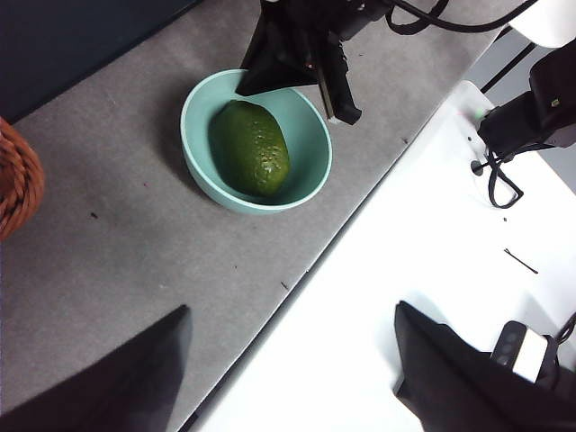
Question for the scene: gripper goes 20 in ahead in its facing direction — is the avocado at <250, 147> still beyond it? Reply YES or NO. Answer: NO.
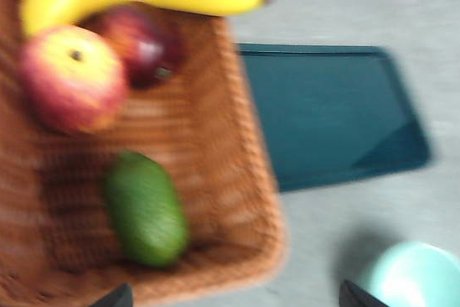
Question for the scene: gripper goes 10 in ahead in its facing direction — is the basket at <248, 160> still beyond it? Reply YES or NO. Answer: NO.
